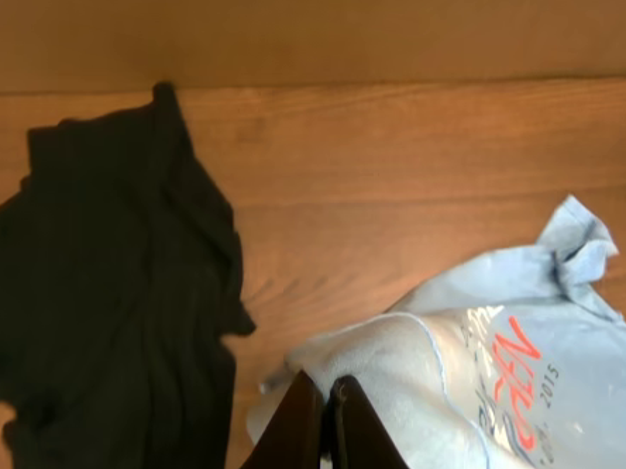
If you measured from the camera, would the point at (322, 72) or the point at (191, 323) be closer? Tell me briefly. The point at (191, 323) is closer to the camera.
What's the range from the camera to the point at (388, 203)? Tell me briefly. Estimated at 54.7 cm.
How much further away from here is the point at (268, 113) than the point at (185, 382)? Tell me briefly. It's 11.5 cm farther away.
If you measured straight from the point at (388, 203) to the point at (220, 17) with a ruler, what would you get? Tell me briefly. It's about 27.3 cm.
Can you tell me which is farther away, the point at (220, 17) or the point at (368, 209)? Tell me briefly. The point at (368, 209).
